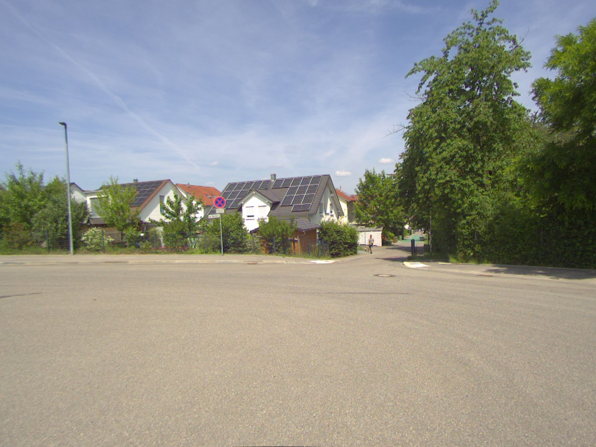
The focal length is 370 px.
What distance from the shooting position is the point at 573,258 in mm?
14157

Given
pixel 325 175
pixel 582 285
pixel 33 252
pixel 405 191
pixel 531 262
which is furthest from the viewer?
pixel 325 175

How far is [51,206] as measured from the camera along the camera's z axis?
1759 centimetres

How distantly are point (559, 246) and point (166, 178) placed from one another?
136ft

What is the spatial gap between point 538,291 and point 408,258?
1094 centimetres

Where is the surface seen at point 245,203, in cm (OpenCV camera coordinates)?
(-531, -189, 3687)

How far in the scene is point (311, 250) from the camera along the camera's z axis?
2200 cm

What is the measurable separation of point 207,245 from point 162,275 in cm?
786

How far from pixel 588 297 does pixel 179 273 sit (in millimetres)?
11022

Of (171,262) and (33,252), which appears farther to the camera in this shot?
(33,252)

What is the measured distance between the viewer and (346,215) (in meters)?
58.3

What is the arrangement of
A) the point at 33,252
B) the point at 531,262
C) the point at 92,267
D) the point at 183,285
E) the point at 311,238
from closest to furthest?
1. the point at 183,285
2. the point at 92,267
3. the point at 531,262
4. the point at 33,252
5. the point at 311,238

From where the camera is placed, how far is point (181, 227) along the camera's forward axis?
1947cm

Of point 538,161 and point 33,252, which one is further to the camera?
point 33,252

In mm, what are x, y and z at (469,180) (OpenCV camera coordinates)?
(8131, -1943, 17930)

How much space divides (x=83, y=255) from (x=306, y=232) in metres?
12.8

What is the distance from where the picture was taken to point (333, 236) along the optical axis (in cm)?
2549

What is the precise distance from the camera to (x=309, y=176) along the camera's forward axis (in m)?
39.3

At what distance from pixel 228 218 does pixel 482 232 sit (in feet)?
40.7

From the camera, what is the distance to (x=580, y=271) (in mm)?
12762

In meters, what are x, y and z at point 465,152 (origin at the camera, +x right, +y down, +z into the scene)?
(7.84, -3.21, 17.73)

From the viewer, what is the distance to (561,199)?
13.3 m

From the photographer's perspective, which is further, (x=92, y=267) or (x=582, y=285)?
(x=92, y=267)
